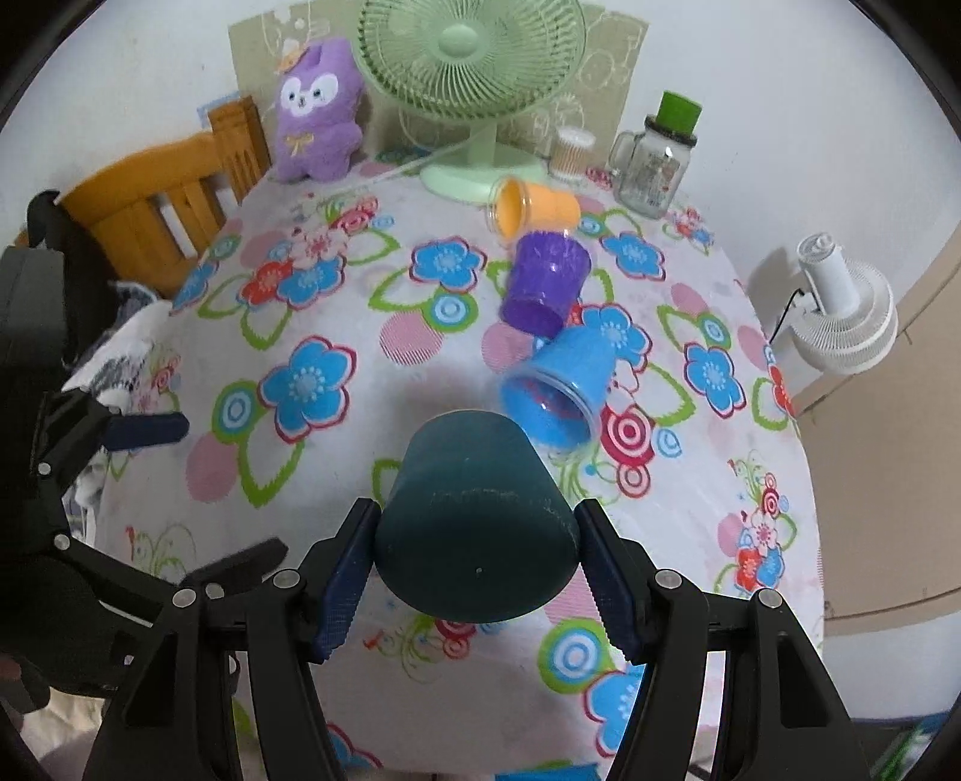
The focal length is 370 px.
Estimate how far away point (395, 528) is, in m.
0.097
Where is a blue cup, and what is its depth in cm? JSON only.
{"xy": [565, 385], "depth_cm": 20.6}
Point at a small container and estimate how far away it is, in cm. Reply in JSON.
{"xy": [571, 154], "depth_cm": 41.1}
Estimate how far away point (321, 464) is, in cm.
25.0
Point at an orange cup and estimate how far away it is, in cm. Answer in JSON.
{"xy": [535, 208], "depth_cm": 31.4}
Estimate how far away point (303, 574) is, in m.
0.077
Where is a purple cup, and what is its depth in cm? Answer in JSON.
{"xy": [544, 280], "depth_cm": 27.1}
